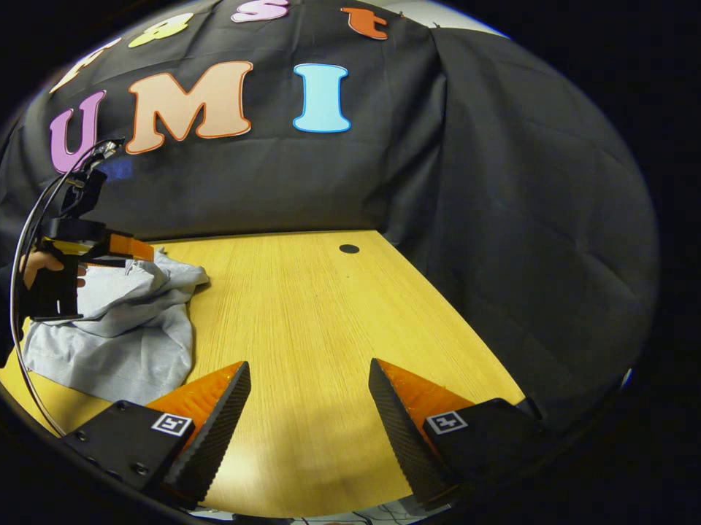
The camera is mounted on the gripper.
Point x=423, y=191 — depth in cm? No need to be exact.
=> 75
Compare the depth of point x=426, y=361 and point x=393, y=394. Which is farther?
=> point x=426, y=361
If you measured from the camera, would point x=458, y=363 or point x=298, y=133 be closer?
=> point x=458, y=363
Give the depth of point x=364, y=437 relative to the camera. (Unit: cm) No need to be exact.
=> 19
